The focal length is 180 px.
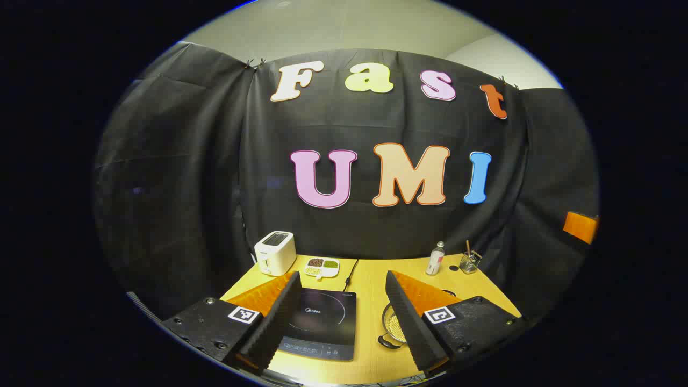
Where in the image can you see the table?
[371,350]

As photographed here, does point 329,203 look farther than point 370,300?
Yes

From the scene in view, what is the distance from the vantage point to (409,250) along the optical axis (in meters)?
0.769

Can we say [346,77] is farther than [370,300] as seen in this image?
Yes

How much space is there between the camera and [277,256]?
615 millimetres

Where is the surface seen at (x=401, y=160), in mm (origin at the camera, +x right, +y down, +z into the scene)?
(229, -169, 660)

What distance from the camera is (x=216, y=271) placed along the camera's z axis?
63.0 cm

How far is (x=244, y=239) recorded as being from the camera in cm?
87.4

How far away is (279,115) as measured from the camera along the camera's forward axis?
74.0 cm

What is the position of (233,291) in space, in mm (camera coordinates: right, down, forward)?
(-437, 419, 466)

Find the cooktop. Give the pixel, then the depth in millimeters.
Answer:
(322, 322), 355 millimeters

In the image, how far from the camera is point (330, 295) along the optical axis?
0.483 m

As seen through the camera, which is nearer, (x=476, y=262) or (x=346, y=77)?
(x=476, y=262)

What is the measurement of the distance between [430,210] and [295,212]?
25.06 inches

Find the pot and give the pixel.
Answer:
(393, 327)

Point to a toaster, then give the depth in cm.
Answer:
(275, 251), 60.7 cm

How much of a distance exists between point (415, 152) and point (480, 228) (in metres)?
0.583

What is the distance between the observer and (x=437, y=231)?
73.1 cm

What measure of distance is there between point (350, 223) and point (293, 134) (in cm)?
54.9

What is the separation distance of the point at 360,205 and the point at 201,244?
796 millimetres

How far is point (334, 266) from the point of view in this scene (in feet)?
2.379
